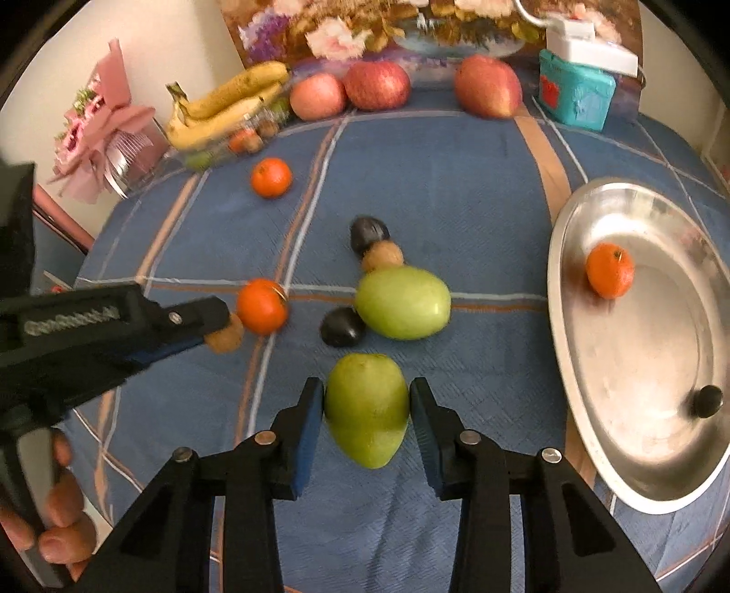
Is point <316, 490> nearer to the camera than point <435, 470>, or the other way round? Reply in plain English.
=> Comparing how far point <435, 470> and point <316, 490> are from the camera, the nearer is point <435, 470>.
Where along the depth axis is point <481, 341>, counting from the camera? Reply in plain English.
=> The scene depth at point <481, 341> is 146 millimeters.
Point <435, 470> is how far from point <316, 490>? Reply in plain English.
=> A string stretched from point <316, 490> to point <435, 470> would measure 98 millimeters.
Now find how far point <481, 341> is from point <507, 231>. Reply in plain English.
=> The straight-line distance between point <507, 231> and point <481, 341> is 79 millimeters.
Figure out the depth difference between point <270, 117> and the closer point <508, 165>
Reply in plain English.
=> Depth-wise, point <270, 117> exceeds point <508, 165> by 80 millimeters.
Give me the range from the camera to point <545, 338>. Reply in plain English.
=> Along the camera's viewing axis, point <545, 338> is 135 millimeters out.
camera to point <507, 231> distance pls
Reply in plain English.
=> Relative to the camera, point <507, 231> sits at a depth of 164 millimeters.
